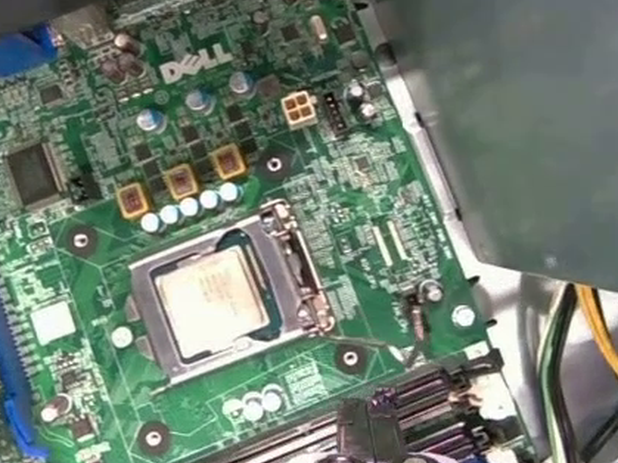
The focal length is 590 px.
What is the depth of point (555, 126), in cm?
11.8
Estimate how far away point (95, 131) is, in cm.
21.6
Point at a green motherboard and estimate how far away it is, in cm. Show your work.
Position in the image: (205, 216)
Endpoints: (2, 298), (404, 131)
Apparent span = √((404 − 2)² + (298 − 131)²) = 435 px
Real span ≈ 15.9 cm
Depth = focal length × real span / apparent span = 590 × 15.9 / 435 = 21.6 cm
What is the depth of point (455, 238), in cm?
22.3
